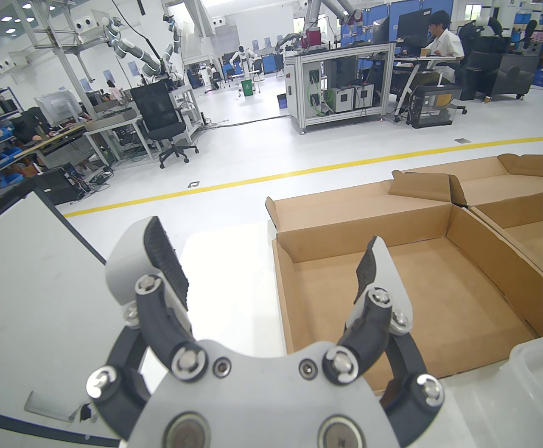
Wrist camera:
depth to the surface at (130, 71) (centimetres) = 363.9
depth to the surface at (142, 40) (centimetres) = 329.8
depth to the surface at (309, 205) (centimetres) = 56.1
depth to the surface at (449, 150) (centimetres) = 193.0
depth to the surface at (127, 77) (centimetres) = 364.1
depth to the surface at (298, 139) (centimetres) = 273.8
